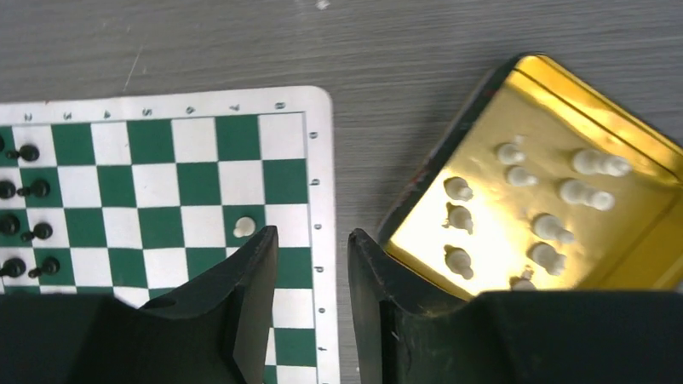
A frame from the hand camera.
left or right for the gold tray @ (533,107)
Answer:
right
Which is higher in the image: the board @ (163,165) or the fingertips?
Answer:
the board @ (163,165)
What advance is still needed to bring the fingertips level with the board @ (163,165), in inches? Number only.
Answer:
5.3
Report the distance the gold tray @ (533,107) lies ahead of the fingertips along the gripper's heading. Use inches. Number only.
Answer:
5.5
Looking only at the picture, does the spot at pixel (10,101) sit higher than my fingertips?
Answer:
yes
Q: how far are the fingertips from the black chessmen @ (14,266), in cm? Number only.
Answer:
33.0
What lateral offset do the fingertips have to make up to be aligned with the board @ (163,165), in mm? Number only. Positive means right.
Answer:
-127
